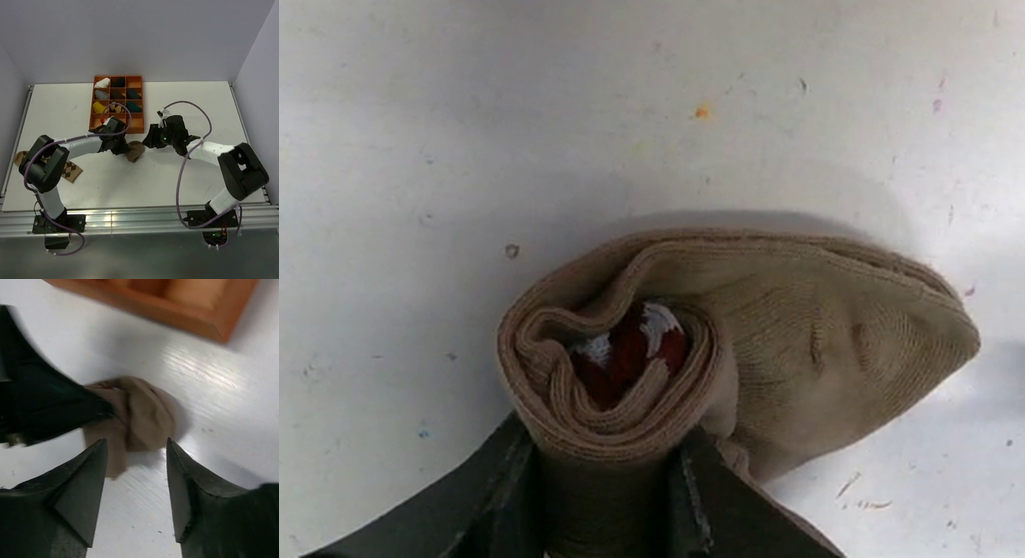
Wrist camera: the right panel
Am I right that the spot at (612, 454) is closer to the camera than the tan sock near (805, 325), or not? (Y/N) Y
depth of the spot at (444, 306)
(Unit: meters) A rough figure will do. 0.14 m
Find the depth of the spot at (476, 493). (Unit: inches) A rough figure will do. 4 in
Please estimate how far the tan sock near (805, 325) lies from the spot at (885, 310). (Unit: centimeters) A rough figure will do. 2 cm
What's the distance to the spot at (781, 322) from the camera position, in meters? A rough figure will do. 0.17 m
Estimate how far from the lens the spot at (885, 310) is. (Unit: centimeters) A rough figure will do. 17 cm
